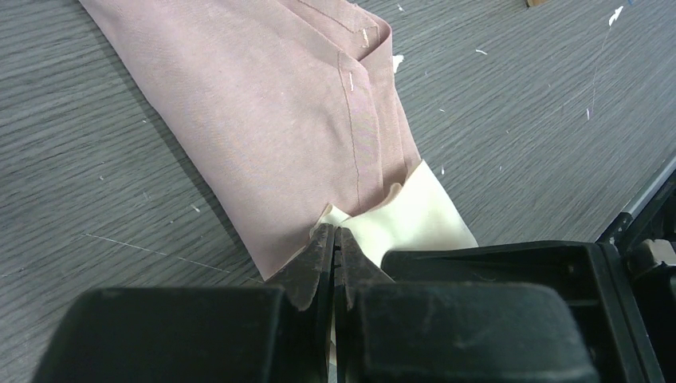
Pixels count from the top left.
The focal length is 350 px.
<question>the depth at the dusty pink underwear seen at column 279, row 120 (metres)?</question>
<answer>0.140 metres</answer>
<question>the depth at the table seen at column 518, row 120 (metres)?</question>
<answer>0.219 metres</answer>
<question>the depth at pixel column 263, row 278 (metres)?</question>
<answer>0.142 metres</answer>
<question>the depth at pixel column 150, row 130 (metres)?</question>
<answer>0.120 metres</answer>
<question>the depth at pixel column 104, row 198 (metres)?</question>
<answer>0.114 metres</answer>
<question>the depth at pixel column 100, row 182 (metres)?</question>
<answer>0.114 metres</answer>
